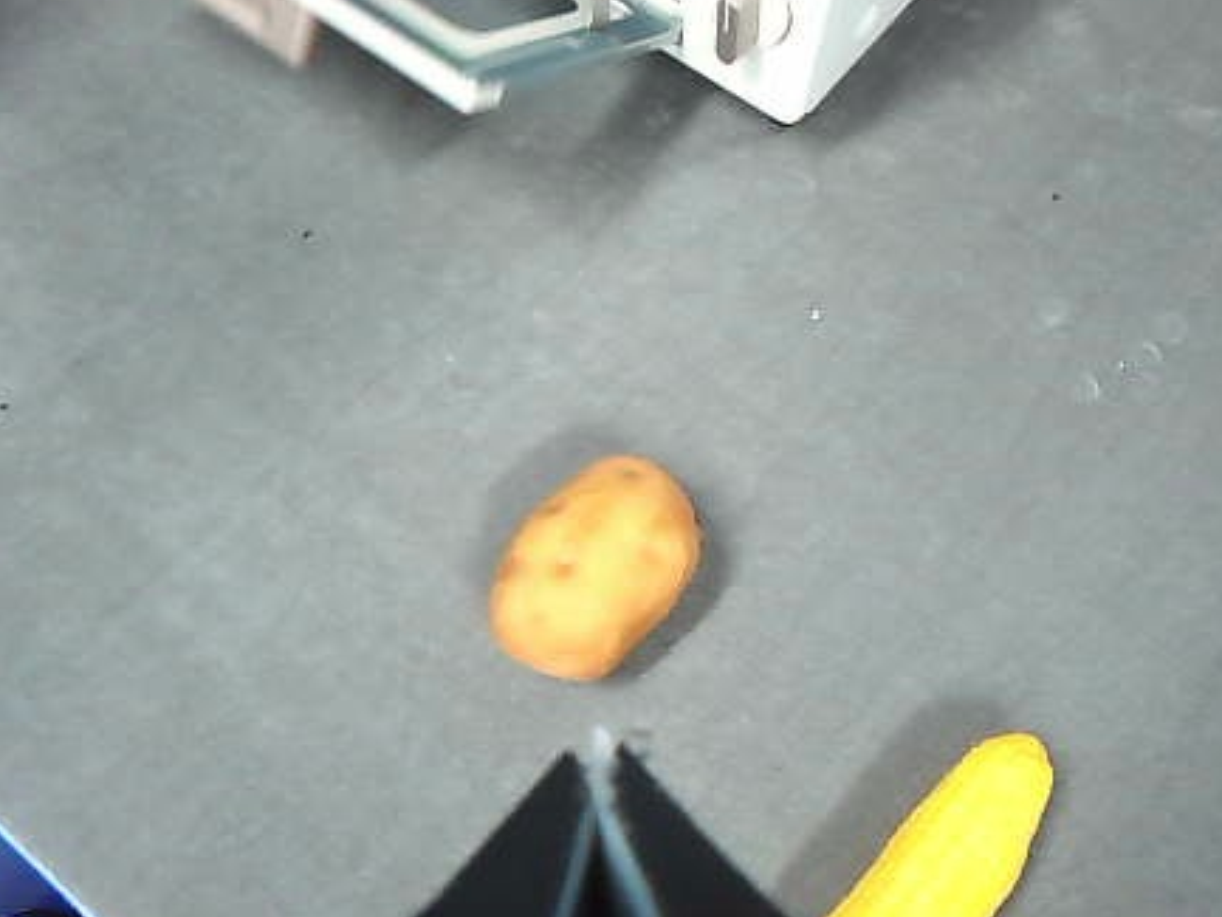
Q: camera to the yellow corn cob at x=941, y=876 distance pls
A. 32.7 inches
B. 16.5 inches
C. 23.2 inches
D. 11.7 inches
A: B
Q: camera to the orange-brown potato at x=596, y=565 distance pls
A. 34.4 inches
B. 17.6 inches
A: B
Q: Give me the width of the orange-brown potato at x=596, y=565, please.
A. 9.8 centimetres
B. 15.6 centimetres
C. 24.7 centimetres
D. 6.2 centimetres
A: D
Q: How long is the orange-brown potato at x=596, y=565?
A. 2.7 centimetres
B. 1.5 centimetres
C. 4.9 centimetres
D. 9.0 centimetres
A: D
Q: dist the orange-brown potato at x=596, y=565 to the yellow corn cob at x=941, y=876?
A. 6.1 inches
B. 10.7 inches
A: A
